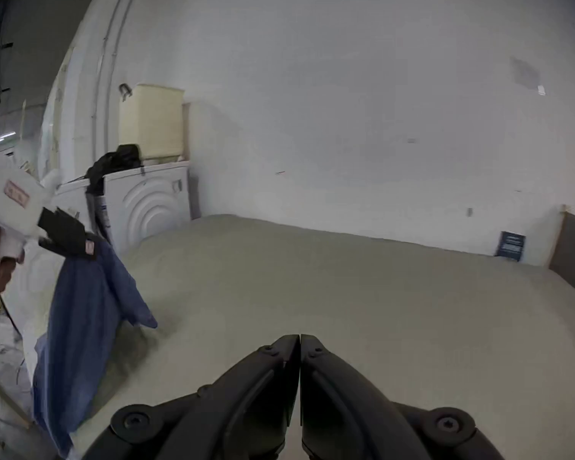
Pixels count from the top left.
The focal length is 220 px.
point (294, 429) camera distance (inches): 8.3
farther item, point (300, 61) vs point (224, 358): point (300, 61)
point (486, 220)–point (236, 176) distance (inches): 54.3
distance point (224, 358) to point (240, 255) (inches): 17.9
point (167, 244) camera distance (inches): 34.5
